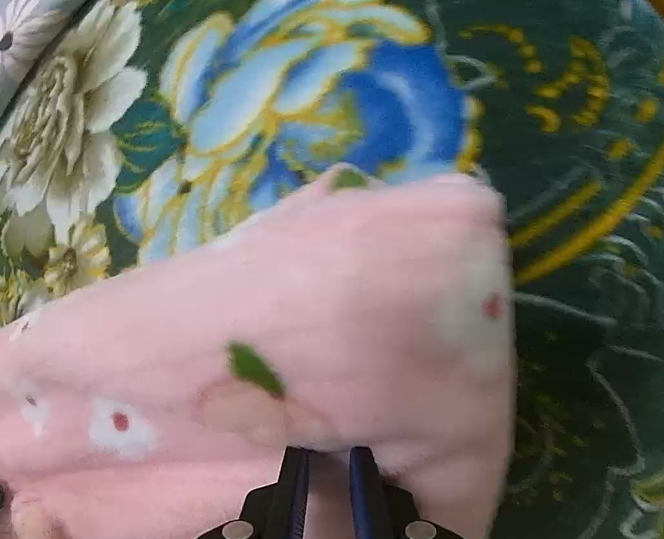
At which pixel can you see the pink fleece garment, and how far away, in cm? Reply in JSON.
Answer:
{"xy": [255, 316], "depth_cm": 12.2}

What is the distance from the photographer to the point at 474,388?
0.371 ft

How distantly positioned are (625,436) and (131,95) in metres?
0.365

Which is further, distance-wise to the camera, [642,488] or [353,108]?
[353,108]

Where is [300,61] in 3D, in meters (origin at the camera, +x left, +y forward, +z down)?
(0.017, 0.202, -0.118)

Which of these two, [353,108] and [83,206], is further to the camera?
[83,206]

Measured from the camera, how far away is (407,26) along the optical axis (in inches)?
6.94

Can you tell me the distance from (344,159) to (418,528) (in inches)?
6.25

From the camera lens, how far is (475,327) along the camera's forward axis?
4.40 inches

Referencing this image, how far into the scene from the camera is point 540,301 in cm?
14.7

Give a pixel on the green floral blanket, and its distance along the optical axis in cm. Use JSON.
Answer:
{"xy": [643, 218], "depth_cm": 13.0}

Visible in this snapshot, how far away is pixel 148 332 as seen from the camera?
13.5cm

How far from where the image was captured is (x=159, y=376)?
0.435ft

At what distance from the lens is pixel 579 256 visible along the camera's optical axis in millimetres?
141

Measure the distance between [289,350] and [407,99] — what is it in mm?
130

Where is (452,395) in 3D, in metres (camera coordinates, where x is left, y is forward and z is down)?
(-0.037, 0.113, 0.037)

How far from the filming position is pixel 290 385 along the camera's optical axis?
0.121 metres

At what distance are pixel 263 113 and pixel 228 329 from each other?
13.7 centimetres

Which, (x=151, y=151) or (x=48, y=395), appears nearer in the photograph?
(x=48, y=395)
